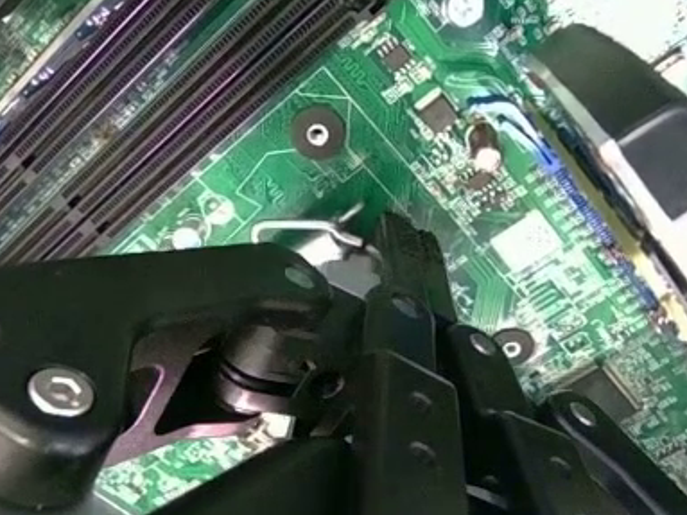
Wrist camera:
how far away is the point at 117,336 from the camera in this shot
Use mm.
approx. 84 millimetres

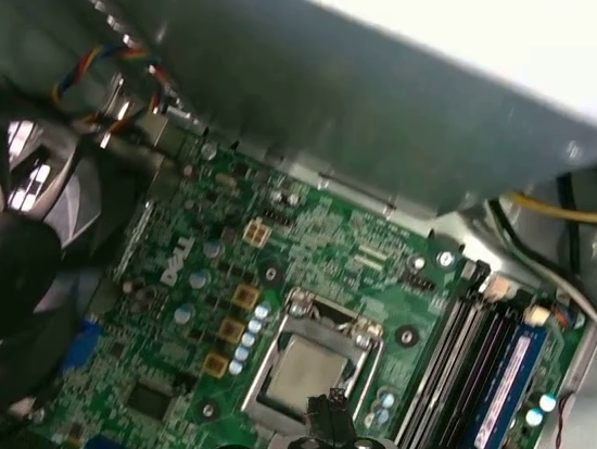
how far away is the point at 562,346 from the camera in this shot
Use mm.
approx. 211 millimetres

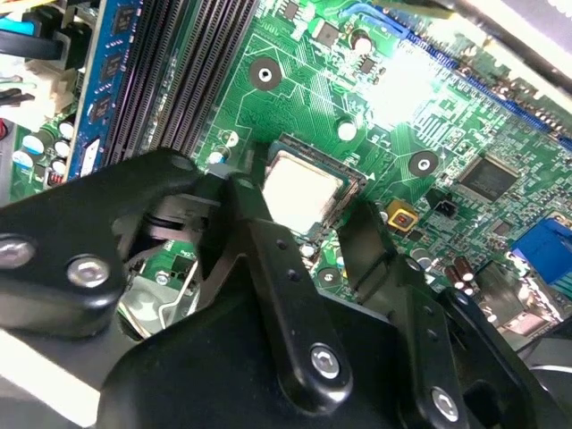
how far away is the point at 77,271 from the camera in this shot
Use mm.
approx. 61 millimetres

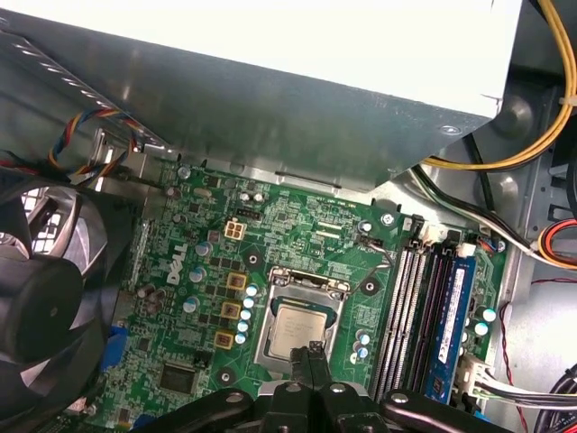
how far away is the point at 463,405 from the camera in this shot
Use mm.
approx. 201 millimetres

